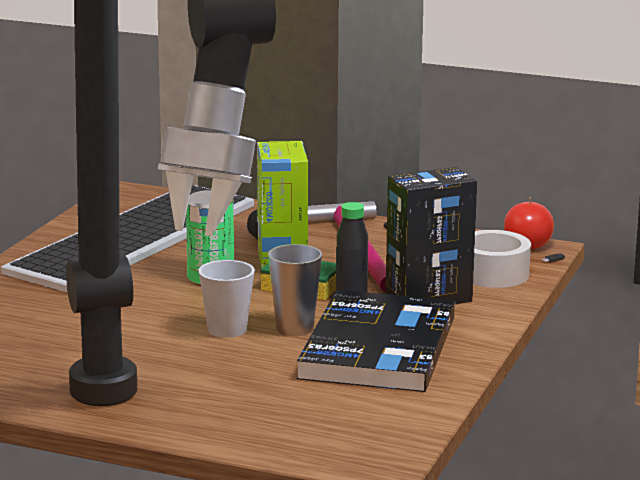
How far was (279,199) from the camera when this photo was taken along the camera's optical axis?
252.7 cm

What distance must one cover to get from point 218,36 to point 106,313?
0.572 m

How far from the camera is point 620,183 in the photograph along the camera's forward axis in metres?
5.868

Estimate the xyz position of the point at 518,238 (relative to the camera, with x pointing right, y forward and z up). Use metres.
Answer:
(0.282, 2.570, 0.002)

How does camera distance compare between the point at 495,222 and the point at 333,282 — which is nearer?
the point at 333,282

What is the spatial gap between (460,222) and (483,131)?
399.8cm

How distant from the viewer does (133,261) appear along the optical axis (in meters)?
2.594

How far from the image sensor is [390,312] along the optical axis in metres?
2.374

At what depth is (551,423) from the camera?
4.244 metres

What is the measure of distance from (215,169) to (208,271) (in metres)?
0.729

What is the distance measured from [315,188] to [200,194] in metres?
1.316

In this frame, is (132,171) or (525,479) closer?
(525,479)

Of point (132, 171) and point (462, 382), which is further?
point (132, 171)

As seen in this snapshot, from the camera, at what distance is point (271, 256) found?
2.356m

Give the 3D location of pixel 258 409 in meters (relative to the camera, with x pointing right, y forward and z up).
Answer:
(-0.073, 2.160, -0.202)

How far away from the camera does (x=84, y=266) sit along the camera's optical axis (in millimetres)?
2119

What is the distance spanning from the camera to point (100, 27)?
6.490 ft
